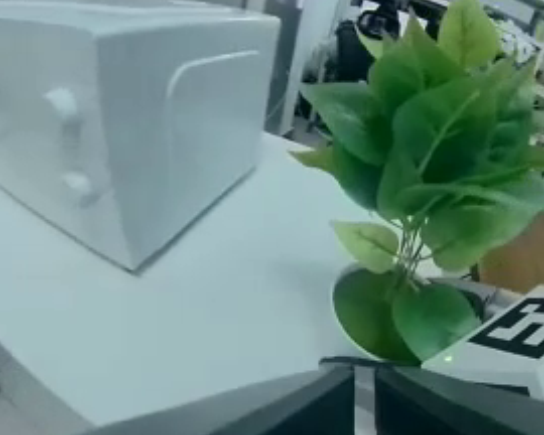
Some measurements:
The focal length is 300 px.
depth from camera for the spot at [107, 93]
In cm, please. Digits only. 22.2
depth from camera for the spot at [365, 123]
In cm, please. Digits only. 17.2
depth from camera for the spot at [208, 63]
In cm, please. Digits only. 30.7
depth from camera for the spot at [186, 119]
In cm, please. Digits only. 31.9
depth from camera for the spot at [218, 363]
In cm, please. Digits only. 28.1
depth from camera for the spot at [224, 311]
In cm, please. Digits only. 32.6
